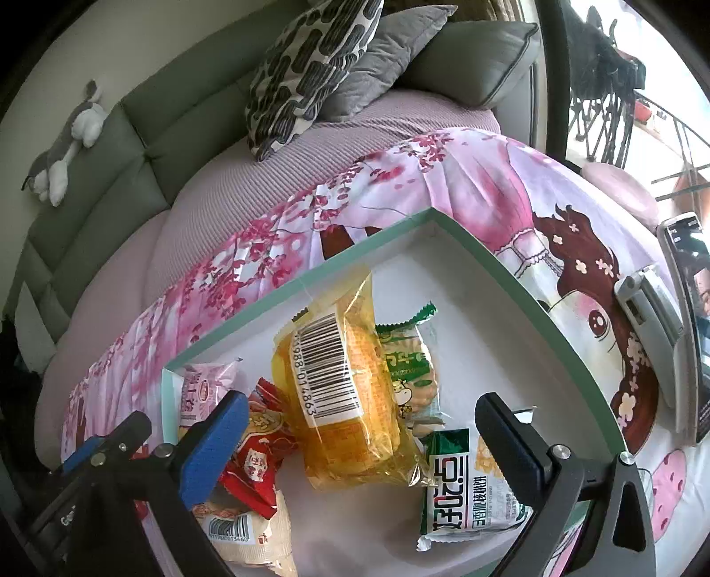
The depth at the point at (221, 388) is 18.4cm.
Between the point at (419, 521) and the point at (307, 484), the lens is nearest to the point at (419, 521).
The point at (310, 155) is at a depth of 39.2cm.
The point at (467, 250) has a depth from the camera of 19.1cm.
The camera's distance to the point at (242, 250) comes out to 30.8cm.
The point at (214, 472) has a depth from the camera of 7.2cm.
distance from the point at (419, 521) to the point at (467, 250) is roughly 18.9cm
